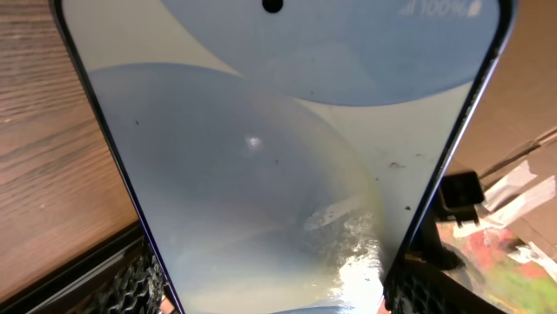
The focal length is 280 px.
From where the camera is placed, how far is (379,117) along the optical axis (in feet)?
0.192

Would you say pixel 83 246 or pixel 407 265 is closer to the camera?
pixel 407 265

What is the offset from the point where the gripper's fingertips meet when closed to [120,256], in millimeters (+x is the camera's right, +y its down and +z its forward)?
(-168, 72, 204)

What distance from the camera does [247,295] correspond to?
9.5 cm

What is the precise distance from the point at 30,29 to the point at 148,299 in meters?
0.104

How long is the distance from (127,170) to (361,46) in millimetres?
59

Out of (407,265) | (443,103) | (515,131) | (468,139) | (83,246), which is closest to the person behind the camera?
(443,103)

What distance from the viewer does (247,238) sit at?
0.079 m

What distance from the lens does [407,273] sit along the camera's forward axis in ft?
0.257

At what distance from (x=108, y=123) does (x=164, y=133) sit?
0.012m

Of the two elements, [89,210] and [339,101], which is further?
[89,210]

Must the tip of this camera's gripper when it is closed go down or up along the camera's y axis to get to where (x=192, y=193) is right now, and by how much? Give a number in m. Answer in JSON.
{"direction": "up", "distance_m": 0.025}

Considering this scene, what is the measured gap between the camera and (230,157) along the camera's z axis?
0.212 ft

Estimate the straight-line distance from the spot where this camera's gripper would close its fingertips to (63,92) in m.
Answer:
0.123

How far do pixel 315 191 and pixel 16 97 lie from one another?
131 millimetres

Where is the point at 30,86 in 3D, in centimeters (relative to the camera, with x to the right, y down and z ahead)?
(-10.4, -3.0, 11.7)

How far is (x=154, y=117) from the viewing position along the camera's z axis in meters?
0.060

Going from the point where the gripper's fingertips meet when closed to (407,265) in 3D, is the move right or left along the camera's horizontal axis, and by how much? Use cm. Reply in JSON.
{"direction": "right", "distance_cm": 3.7}

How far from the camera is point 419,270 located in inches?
2.88

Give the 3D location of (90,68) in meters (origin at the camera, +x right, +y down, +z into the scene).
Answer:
(-0.037, -0.017, 0.055)

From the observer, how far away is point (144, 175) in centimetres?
6.8

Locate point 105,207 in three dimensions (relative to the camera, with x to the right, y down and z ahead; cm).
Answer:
(-15.0, 4.3, 24.2)

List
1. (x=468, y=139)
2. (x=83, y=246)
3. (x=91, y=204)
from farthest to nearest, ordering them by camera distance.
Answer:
(x=468, y=139) > (x=83, y=246) > (x=91, y=204)

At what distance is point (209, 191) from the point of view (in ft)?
0.231

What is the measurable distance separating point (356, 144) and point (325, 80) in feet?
0.052

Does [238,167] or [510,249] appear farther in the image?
[510,249]

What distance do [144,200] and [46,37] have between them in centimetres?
8.6
